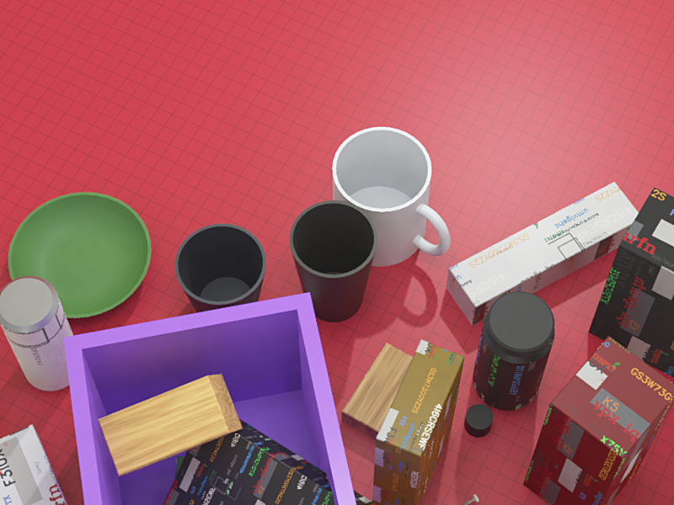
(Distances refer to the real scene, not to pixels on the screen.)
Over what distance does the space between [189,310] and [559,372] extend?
1.141 feet

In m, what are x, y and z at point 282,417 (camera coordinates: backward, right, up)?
(-1.299, -0.049, -0.148)

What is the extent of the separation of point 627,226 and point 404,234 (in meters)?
0.209

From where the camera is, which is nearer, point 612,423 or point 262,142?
point 612,423

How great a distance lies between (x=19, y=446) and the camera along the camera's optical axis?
4.128 feet

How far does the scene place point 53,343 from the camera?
4.054 ft

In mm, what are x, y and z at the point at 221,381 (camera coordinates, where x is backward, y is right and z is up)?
(-1172, -94, -105)

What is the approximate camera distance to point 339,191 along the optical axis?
1.292 metres

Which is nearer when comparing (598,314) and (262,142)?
(598,314)

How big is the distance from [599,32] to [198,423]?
64.4cm

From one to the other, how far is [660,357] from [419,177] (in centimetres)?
27.5

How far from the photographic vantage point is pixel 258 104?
4.795 feet

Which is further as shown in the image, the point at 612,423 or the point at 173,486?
the point at 173,486

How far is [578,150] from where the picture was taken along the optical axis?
1435 mm

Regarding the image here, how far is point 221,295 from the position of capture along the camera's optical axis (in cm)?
135.6

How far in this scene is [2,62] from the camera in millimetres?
1487

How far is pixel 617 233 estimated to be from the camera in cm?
134.9
